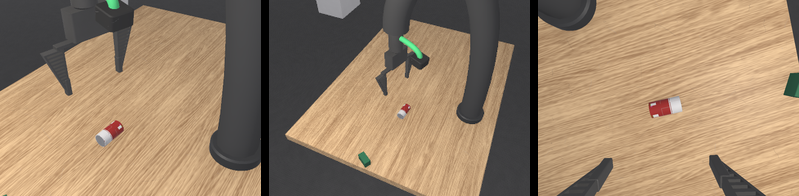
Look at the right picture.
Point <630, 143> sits 0.255m from the camera.
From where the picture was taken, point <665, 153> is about 0.257m away.
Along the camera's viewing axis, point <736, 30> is 0.232m out.
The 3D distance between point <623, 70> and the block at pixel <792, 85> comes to 0.274m.
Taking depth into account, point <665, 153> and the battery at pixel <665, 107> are 0.092m apart.
